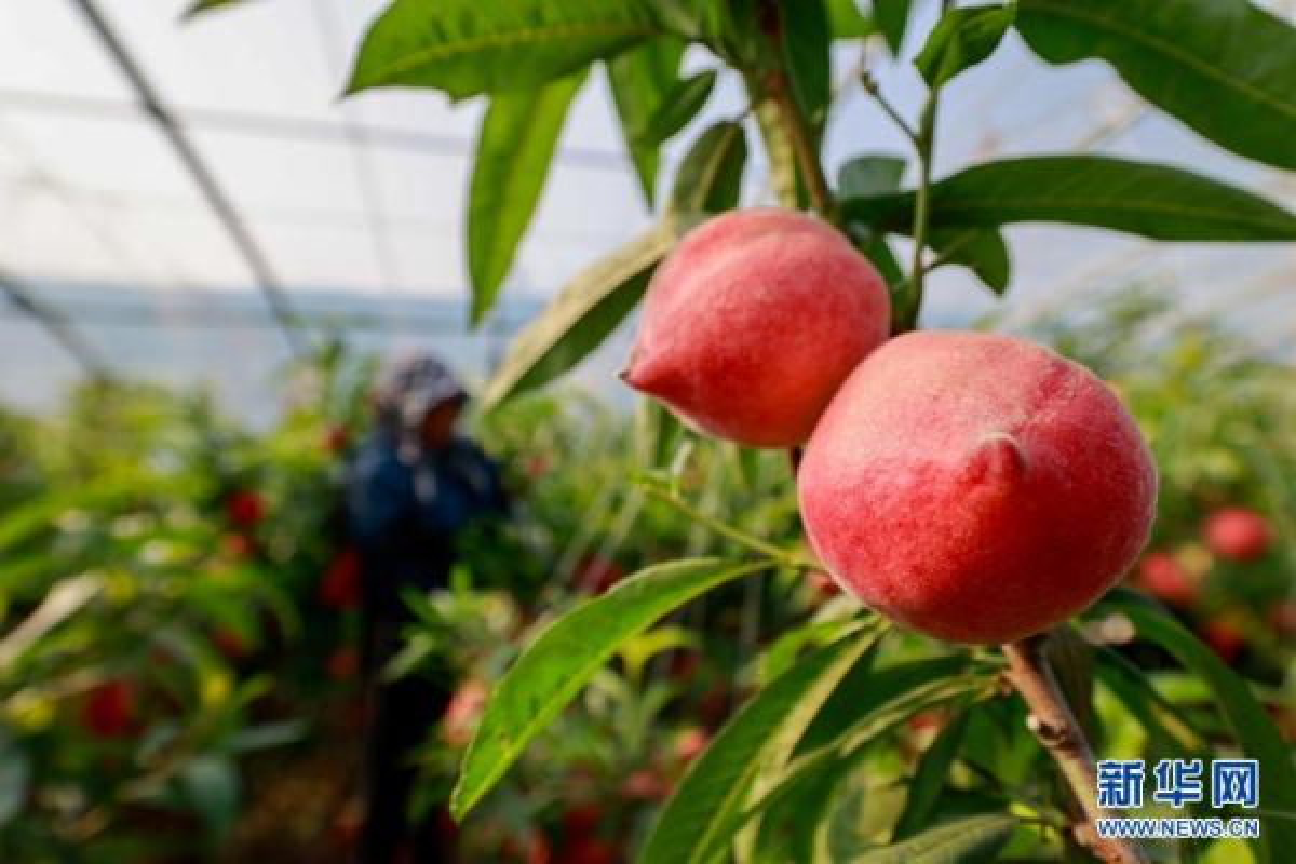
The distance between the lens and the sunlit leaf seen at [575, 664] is 9.4 in.
